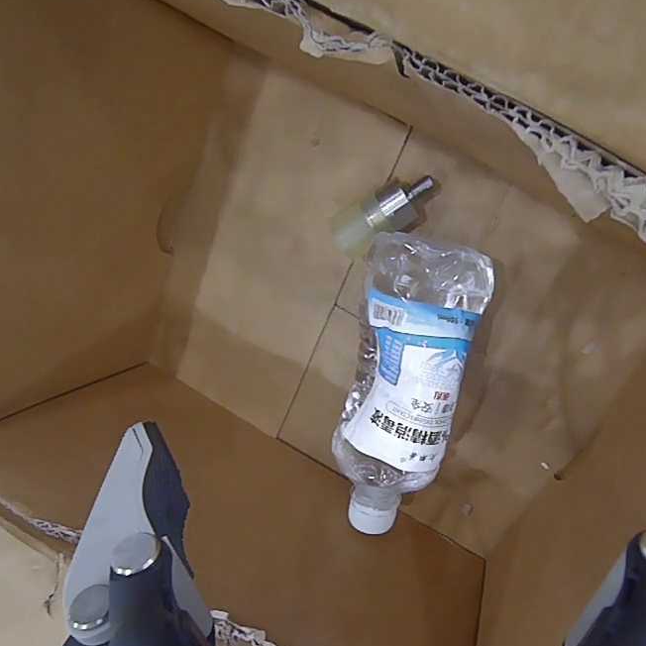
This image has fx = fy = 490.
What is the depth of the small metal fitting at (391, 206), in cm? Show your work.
Actual size ~ 6.6 cm
Opposite edges: (337, 242), (434, 179)
Size in the image = sqrt((434 - 337)**2 + (242 - 179)**2) = 116 px
Depth = focal length * actual size / size in the image = 490 * 6.6 / 116 = 27.9 cm
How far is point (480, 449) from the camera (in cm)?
30.9
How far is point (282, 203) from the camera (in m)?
0.293
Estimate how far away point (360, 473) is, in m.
0.269
